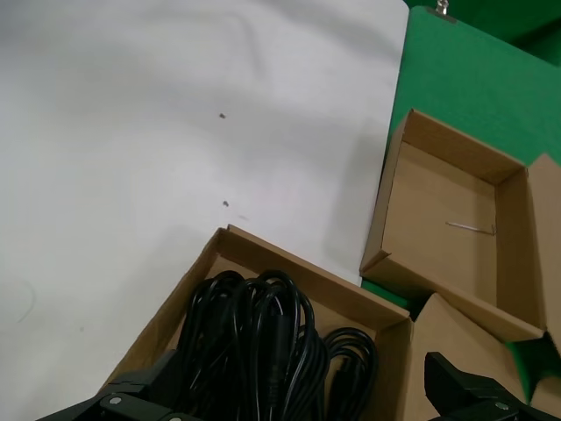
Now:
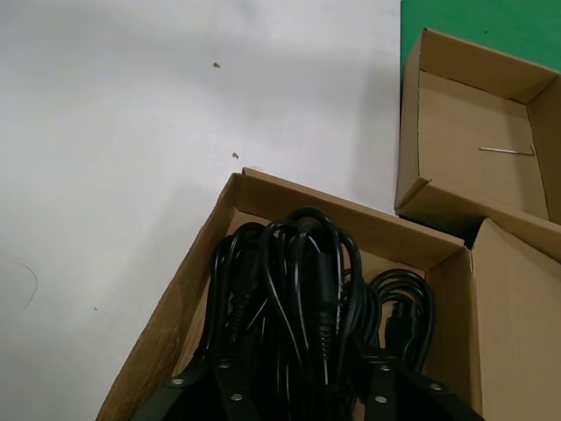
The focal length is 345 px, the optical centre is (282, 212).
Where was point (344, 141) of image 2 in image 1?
[324, 201]
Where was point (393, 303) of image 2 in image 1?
[342, 358]
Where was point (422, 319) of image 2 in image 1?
[365, 376]
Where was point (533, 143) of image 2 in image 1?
[495, 223]
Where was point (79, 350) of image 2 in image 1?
[61, 365]
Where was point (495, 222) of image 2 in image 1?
[443, 296]
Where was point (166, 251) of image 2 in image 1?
[151, 284]
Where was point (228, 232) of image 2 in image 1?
[208, 275]
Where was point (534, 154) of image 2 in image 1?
[494, 234]
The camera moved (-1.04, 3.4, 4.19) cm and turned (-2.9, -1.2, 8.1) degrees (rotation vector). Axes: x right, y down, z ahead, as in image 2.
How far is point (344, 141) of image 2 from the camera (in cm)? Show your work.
In image 1: (324, 201)
Lens distortion: small
With the camera's turn undone = (324, 201) rotated by (2.9, 1.2, -8.1) degrees = (328, 177)
Shift in y = 177 − 141 = 36 px
Pixels from centre = 177 − 212 = -35 px
Depth = (focal length × move down − pixels from centre × move ahead) ÷ shift = (345 × 3.4 − (-35) × 4.19) ÷ 36 = (1173 − (-146.65)) ÷ 36 = 1319.65 ÷ 36 = 36.7 cm
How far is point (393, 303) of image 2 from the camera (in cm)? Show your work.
In image 1: (342, 358)
Lens distortion: small
With the camera's turn undone = (342, 358) rotated by (2.9, 1.2, -8.1) degrees = (367, 328)
Shift in x = 367 − 393 = -26 px
Pixels from centre = 367 − 282 = 85 px
Depth = (focal length × move right − pixels from centre × move ahead) ÷ shift = (345 × (-1.04) − 85 × 4.19) ÷ (-26) = (-358.8 − 356.15) ÷ (-26) = -714.95 ÷ (-26) = 27.5 cm
